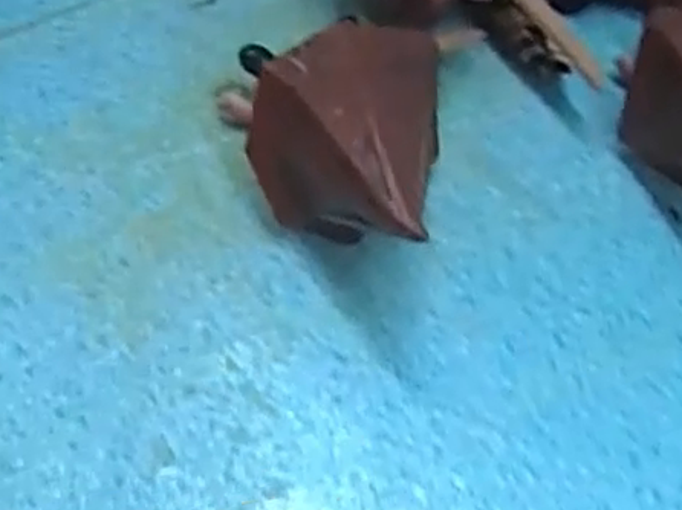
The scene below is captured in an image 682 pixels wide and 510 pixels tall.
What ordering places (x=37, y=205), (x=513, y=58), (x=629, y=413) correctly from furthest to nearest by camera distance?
1. (x=513, y=58)
2. (x=37, y=205)
3. (x=629, y=413)

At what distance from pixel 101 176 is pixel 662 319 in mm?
177

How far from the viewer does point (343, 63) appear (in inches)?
10.86

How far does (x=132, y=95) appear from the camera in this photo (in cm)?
34.2

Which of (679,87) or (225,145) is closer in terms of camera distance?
(679,87)

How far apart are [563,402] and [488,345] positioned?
26 millimetres

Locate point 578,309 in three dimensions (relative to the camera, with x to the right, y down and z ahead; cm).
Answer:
(7.0, 1.6, 30.1)

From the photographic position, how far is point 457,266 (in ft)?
1.011

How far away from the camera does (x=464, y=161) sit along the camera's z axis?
0.332m

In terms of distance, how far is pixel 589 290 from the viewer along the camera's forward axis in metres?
0.304

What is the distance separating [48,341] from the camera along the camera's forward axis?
0.290 metres

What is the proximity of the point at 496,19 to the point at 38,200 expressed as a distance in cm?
16.5

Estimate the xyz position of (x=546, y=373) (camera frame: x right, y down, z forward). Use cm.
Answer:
(5.8, 3.3, 29.2)

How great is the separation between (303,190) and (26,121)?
4.30 inches

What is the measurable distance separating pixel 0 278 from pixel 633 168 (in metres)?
0.202

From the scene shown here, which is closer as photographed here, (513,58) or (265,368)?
(265,368)

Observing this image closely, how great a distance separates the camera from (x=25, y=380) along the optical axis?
0.285m

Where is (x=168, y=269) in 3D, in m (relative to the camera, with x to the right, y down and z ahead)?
(-0.052, 0.004, 0.304)

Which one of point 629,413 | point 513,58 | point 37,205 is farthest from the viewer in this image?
point 513,58

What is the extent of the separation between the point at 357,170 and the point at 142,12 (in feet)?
0.491

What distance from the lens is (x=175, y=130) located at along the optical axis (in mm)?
333

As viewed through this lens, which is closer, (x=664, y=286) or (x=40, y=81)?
(x=664, y=286)

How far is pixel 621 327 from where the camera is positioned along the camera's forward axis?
29.9cm
